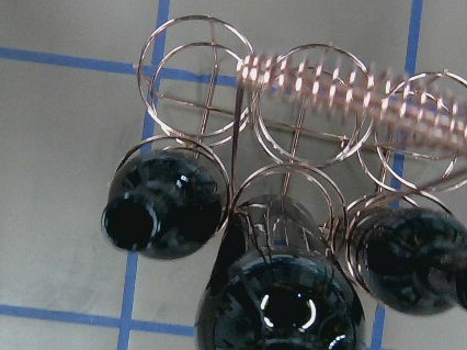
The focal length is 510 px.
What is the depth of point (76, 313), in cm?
47.2
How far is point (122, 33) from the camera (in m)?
0.467
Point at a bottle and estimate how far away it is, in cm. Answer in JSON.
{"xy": [420, 264], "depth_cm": 29.7}
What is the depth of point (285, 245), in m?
0.219
